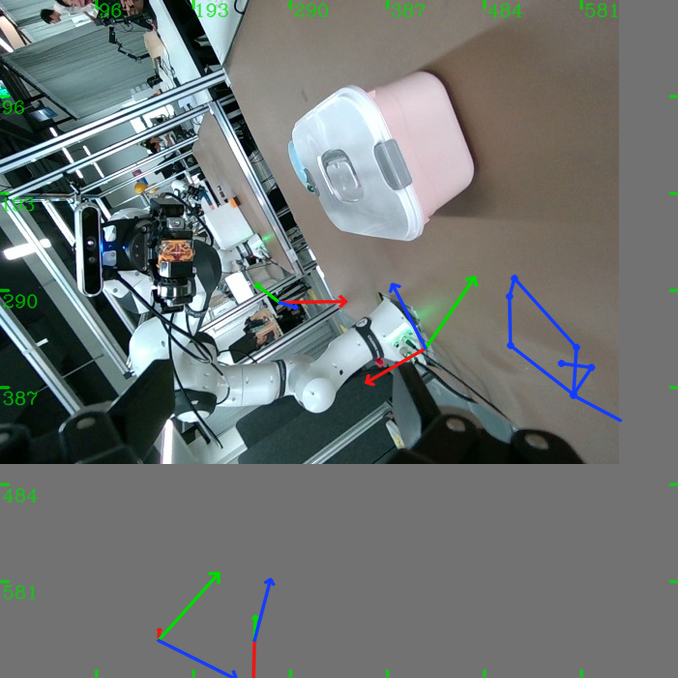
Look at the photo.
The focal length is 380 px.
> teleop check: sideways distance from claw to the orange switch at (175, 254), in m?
left 0.159 meters
